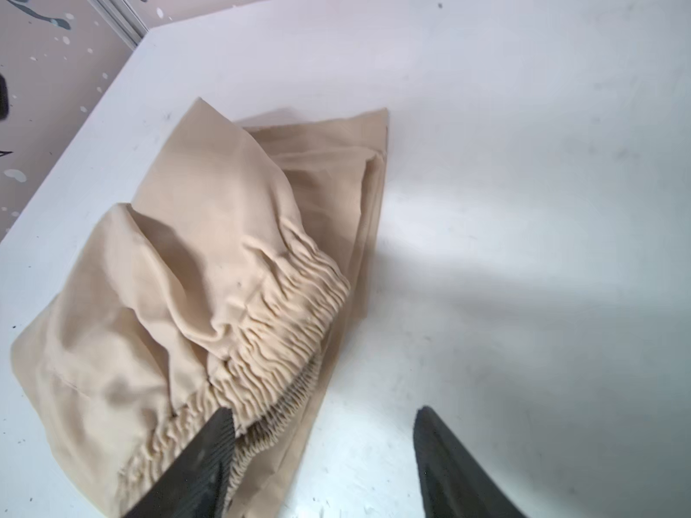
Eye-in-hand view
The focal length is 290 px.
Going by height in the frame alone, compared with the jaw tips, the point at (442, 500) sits lower.
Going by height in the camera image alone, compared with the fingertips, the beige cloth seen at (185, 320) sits higher.
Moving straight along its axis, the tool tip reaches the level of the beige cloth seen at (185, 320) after 7.1 cm.
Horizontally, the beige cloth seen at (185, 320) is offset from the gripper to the left.
